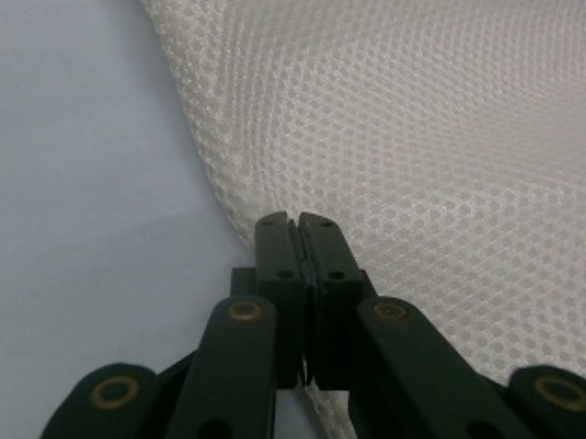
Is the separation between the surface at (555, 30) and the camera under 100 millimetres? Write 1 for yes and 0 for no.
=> 0
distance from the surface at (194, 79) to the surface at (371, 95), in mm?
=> about 71 millimetres
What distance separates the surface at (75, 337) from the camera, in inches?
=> about 4.4 inches
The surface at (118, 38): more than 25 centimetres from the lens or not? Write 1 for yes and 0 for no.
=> 0
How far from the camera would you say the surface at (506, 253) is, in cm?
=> about 13.9 centimetres
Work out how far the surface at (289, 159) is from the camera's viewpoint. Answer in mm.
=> about 134 millimetres
